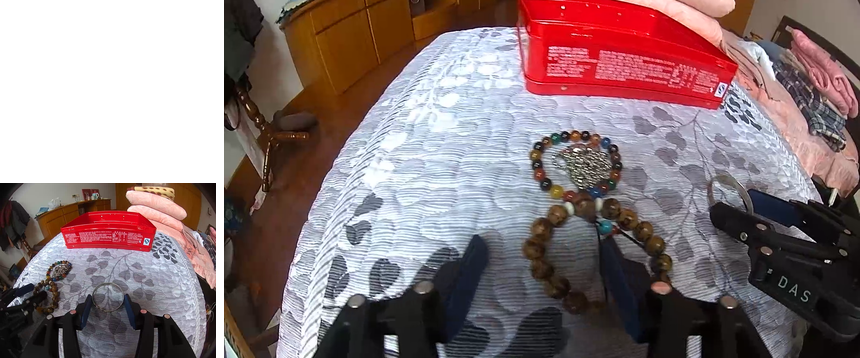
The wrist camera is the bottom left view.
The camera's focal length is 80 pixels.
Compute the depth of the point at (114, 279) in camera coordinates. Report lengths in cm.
Close to 14.5 cm.
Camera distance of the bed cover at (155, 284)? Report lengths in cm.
The bed cover at (155, 284) sits about 13.3 cm away.
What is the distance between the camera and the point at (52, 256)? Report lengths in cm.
Its depth is about 20.4 cm.
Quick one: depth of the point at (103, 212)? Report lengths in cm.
Maybe 29.7 cm.
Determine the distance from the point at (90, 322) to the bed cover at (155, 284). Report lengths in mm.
Somewhere around 124 mm.
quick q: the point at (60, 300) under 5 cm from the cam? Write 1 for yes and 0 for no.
0
